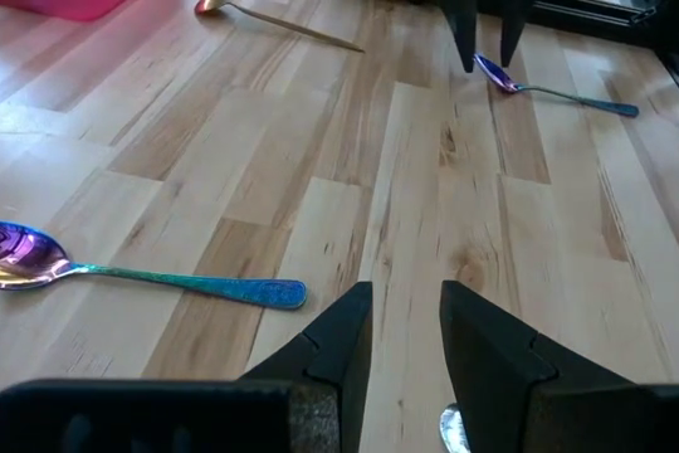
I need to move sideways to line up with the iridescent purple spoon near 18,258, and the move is 18 cm to the left.
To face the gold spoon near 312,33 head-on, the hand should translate 7 cm to the left and 10 cm up.
